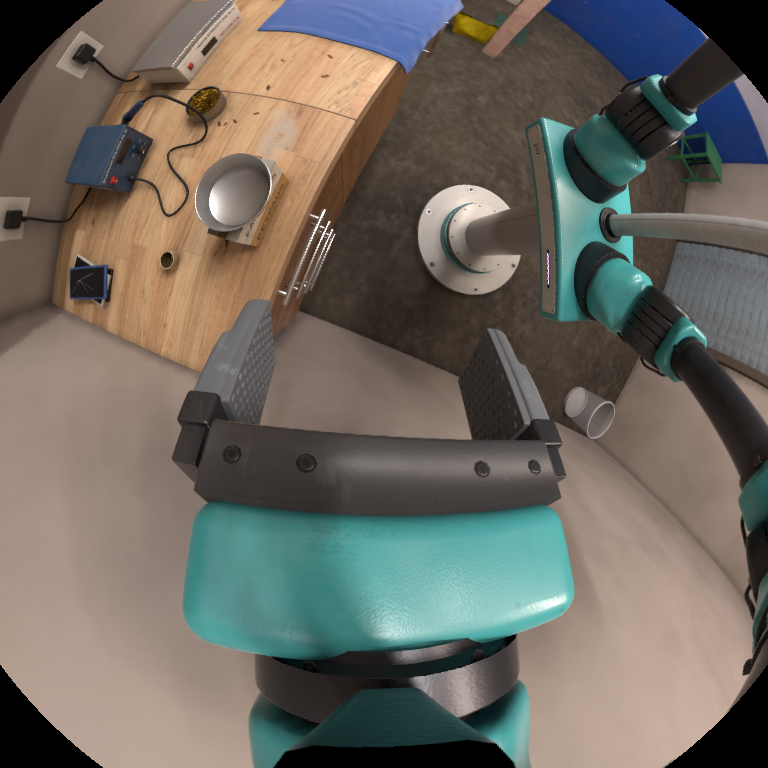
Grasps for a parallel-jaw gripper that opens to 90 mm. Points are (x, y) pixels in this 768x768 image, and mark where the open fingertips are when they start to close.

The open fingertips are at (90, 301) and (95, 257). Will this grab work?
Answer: Yes

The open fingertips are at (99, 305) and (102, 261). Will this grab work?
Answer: Yes

